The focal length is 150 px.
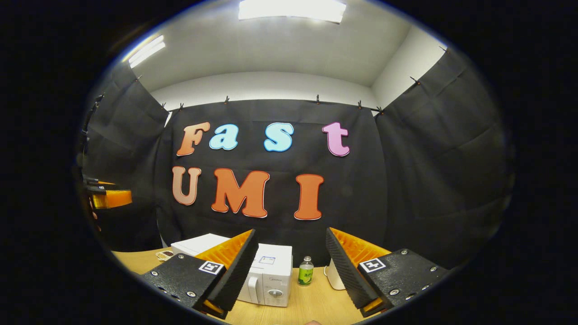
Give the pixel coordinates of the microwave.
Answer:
(271, 275)

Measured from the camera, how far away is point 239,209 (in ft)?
2.542

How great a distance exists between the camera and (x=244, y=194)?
0.795 meters

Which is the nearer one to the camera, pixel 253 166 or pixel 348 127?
pixel 253 166

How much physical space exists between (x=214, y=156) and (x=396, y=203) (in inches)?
49.44

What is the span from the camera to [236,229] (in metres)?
0.742

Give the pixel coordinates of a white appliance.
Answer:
(333, 275)

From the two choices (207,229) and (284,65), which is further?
(284,65)

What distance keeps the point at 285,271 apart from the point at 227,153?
830 millimetres

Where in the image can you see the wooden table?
(315, 302)

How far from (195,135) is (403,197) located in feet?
5.063

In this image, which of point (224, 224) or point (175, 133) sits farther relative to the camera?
point (175, 133)

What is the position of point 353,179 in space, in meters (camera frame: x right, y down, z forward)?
(0.397, 0.098, 0.837)

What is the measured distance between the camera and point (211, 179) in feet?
2.707

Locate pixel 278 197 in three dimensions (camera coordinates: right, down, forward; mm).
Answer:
(-68, 199, 798)

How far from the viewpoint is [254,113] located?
99.9 cm

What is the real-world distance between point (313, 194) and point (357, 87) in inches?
89.86

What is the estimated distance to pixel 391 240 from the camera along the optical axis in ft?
2.050

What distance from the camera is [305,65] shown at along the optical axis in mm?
1777

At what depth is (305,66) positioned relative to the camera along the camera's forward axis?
1.790 meters

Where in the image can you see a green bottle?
[306,277]
